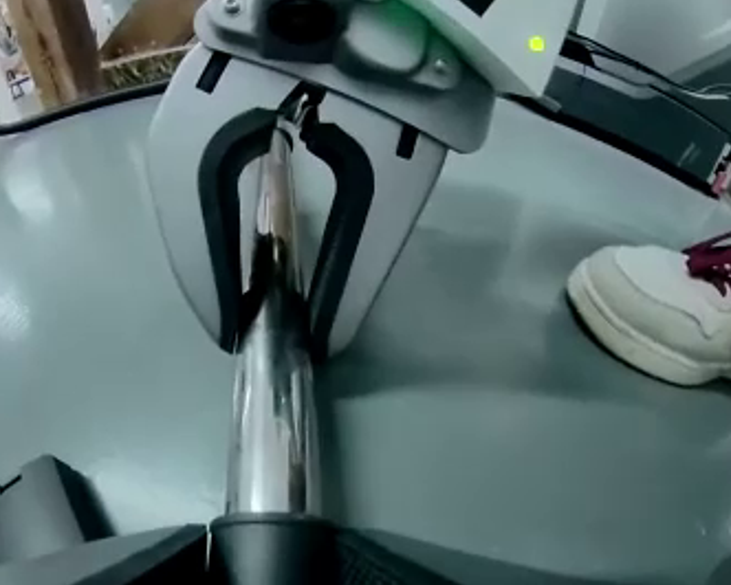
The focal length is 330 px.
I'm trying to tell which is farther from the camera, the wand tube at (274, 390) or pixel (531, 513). pixel (531, 513)
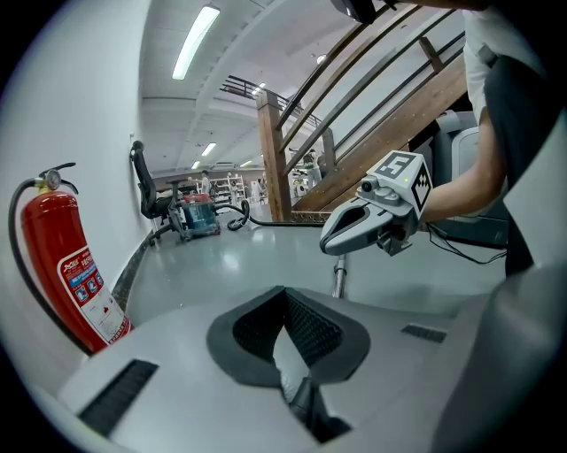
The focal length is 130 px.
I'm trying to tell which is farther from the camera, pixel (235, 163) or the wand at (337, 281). pixel (235, 163)
